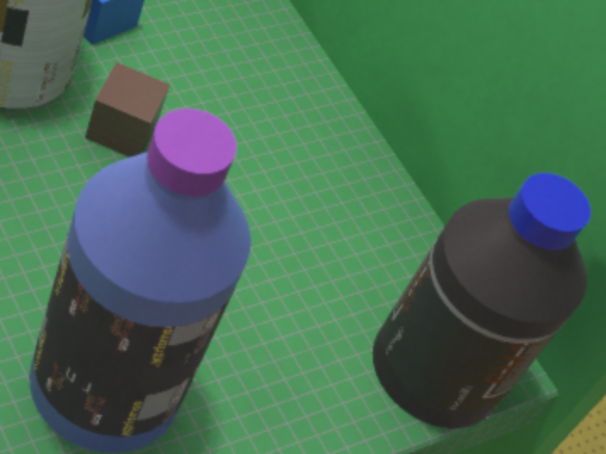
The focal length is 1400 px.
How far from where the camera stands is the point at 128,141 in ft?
2.292

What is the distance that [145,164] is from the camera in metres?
0.508

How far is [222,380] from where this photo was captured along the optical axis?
25.33 inches

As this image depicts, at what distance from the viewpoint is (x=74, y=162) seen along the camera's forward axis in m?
0.694

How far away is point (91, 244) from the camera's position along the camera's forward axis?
0.515 metres

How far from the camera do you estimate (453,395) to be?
0.643m

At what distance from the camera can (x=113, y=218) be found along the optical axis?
51.0 cm

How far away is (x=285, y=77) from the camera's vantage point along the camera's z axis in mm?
774

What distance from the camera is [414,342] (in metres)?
0.637
